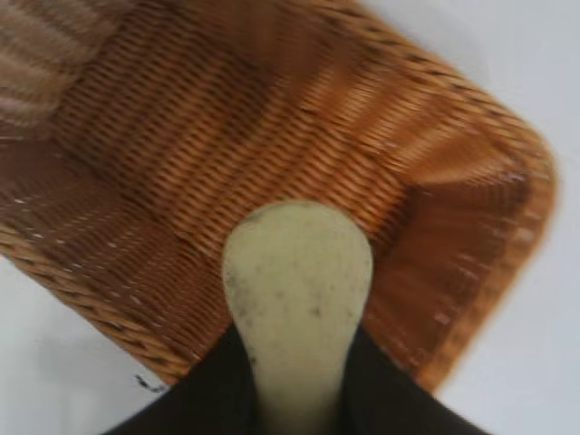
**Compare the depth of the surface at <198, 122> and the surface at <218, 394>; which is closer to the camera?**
surface at <218, 394>

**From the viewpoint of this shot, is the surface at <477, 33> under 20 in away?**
Yep

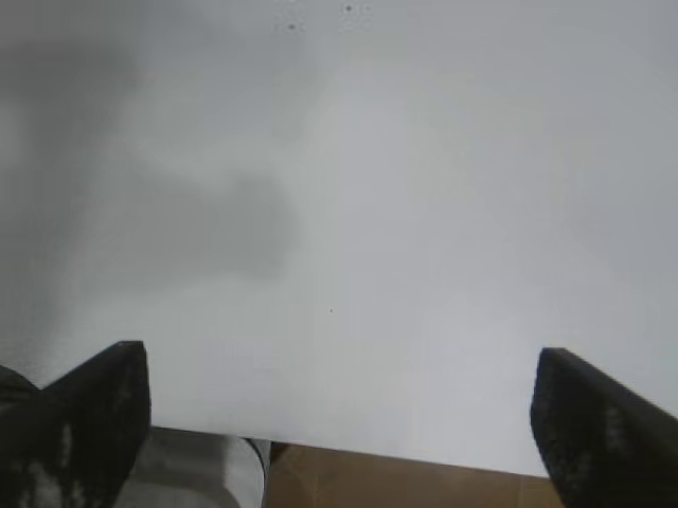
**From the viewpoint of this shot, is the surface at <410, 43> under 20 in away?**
Yep

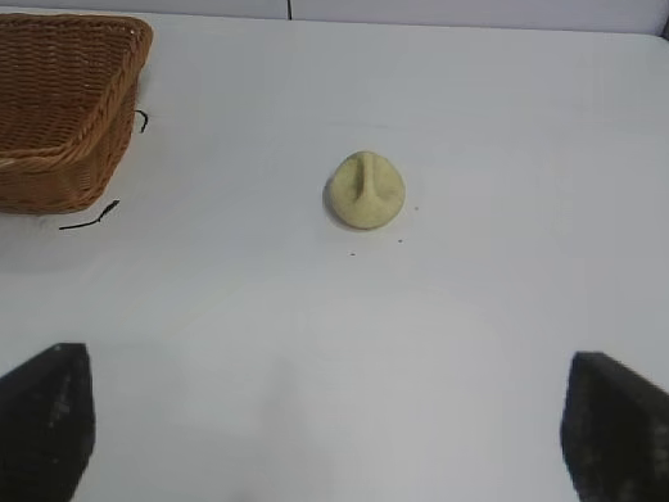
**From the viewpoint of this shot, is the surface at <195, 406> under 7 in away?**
Nope

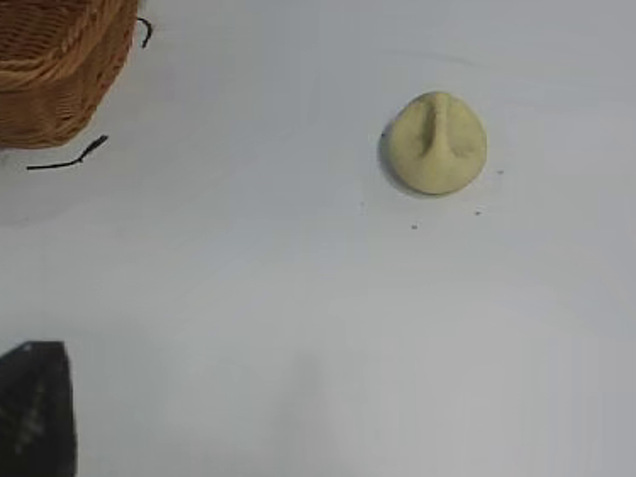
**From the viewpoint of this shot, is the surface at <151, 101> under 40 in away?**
Yep

